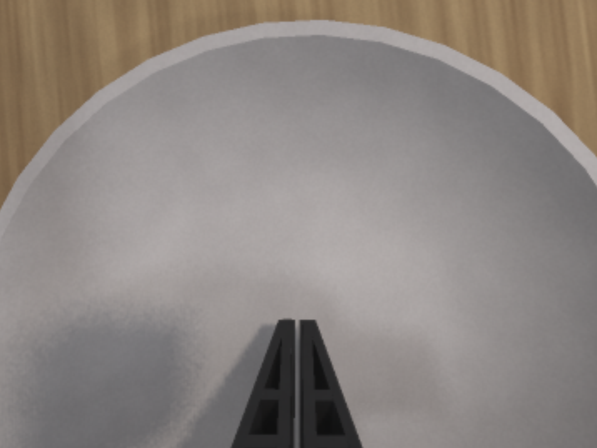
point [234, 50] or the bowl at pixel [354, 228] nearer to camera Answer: point [234, 50]
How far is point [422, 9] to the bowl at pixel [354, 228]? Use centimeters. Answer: 6.3 cm
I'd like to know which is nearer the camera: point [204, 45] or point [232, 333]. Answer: point [204, 45]
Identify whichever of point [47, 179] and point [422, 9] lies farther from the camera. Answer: point [422, 9]
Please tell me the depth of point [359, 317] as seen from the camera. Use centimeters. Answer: 10.6 cm
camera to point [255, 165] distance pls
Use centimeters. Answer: 10.3 cm
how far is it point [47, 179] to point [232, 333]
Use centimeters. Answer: 5.7 cm
